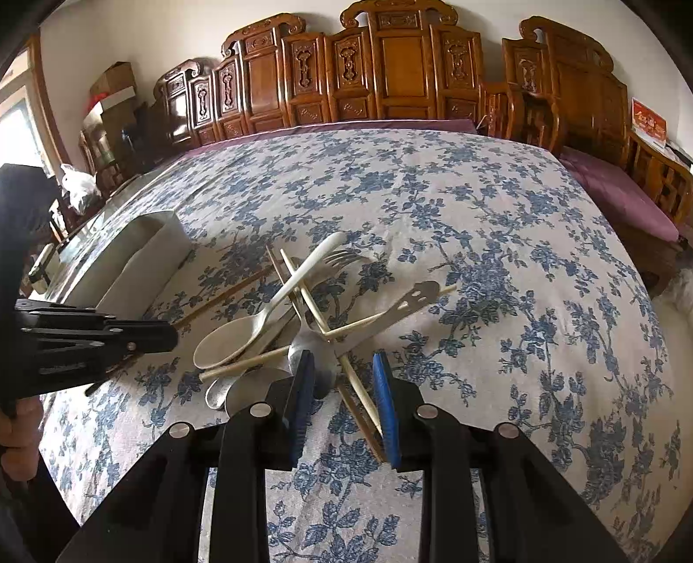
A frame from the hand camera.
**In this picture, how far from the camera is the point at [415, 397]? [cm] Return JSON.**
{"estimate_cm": 8.7}

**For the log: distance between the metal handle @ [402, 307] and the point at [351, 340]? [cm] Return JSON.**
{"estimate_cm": 4.5}

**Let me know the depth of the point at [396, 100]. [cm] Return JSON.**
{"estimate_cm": 98.3}

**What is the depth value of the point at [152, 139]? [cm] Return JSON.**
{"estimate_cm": 140.0}

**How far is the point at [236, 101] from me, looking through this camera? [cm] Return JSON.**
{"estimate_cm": 116.9}

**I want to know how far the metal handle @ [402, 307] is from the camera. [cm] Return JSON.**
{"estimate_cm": 18.9}

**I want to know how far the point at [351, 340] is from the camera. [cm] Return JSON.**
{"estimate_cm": 17.5}

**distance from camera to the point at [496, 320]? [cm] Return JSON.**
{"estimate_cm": 17.8}

